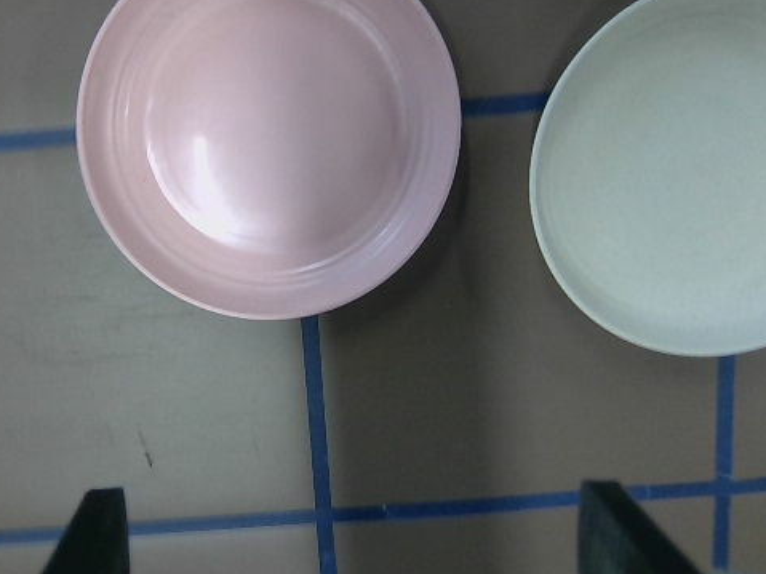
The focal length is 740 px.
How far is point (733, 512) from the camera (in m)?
0.446
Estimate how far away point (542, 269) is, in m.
0.420
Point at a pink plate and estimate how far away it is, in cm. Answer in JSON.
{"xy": [272, 122], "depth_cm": 40.5}
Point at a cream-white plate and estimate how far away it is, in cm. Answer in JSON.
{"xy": [677, 170], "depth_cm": 40.0}
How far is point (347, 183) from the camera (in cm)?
41.1
